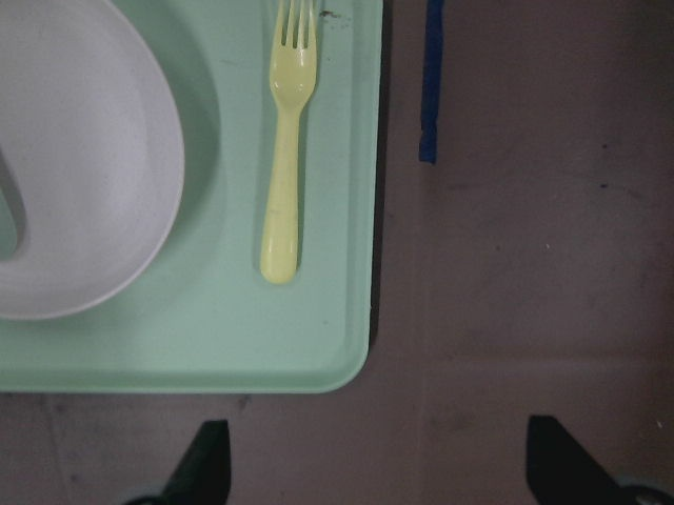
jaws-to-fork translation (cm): left 4 / up 16 / forward 12
